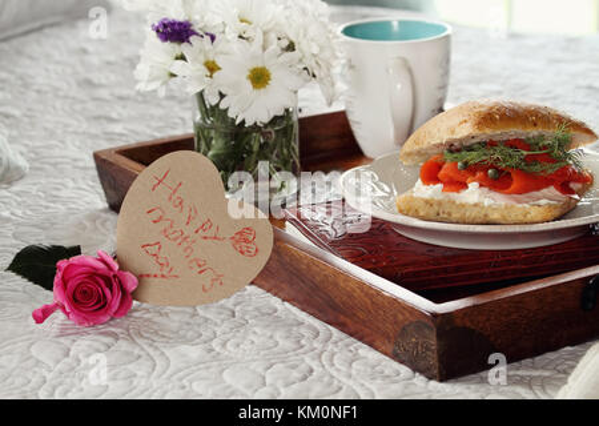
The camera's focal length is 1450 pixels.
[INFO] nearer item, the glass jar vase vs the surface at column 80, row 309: The surface at column 80, row 309.
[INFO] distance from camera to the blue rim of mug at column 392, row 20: 48.5 inches.
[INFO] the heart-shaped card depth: 37.3 inches.
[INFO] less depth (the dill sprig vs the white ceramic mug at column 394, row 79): The dill sprig.
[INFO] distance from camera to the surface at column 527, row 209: 37.4 inches.
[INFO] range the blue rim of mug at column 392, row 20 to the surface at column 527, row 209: 13.1 inches.
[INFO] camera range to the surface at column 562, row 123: 38.8 inches.
